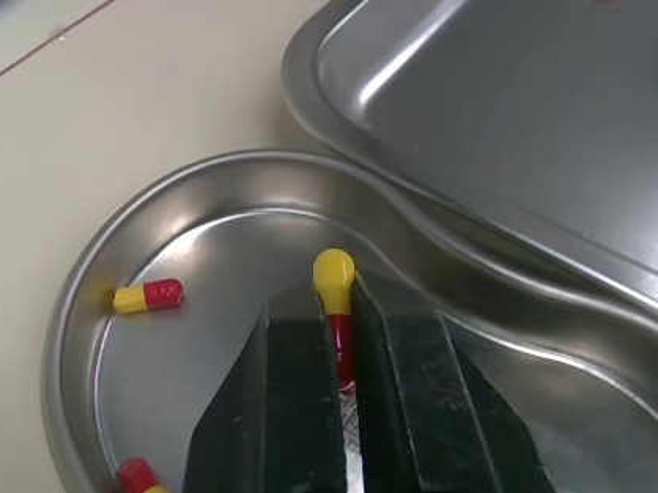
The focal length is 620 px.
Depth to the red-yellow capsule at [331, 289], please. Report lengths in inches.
about 3.9 in
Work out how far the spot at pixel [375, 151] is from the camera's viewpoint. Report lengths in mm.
about 183 mm
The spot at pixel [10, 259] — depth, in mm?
about 180 mm
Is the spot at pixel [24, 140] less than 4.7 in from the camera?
no
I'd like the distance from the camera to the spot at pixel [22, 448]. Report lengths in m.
about 0.147 m
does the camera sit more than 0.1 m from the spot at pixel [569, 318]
yes
